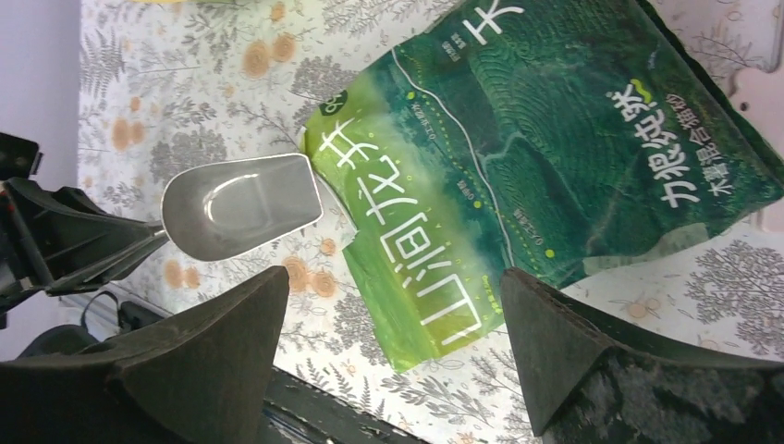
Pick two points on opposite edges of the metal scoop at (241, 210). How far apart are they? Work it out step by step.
True span ≈ 7.7 cm
Opposite edges: (229, 161), (251, 250)
Apparent span = √((251 - 229)² + (250 - 161)²) = 92 px
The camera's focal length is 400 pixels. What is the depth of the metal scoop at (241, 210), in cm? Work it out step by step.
Distance from the camera = focal length × true span / apparent span = 400 × 7.7 / 92 = 33.5 cm
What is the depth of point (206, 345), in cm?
8.6
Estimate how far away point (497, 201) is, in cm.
25.0
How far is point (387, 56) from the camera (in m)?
0.281
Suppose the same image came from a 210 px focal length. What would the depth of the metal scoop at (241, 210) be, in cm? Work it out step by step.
Distance from the camera = focal length × true span / apparent span = 210 × 7.7 / 92 = 17.6 cm
